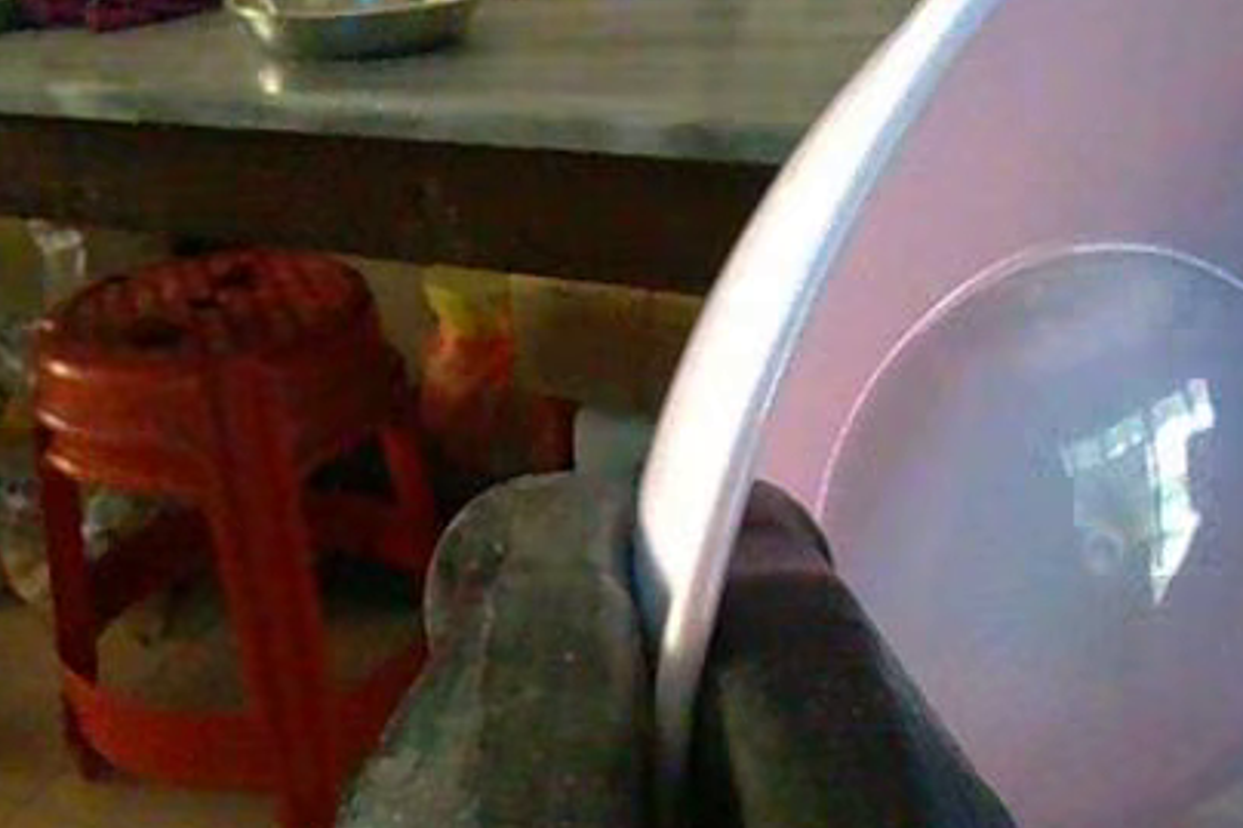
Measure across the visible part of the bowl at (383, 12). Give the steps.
Physical span ≈ 14.0 cm
Opposite edges: (232, 12), (475, 12)
Apparent span = 475 - 232 = 243 px
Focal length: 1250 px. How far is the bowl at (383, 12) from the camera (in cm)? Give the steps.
Distance from the camera = focal length · physical span / apparent span = 1250 · 14.0 / 243 = 72.0 cm
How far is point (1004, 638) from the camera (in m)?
0.14
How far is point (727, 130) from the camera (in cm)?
54.6
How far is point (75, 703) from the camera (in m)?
1.12
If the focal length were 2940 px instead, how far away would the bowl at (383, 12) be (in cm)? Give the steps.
Distance from the camera = focal length · physical span / apparent span = 2940 · 14.0 / 243 = 169.4 cm
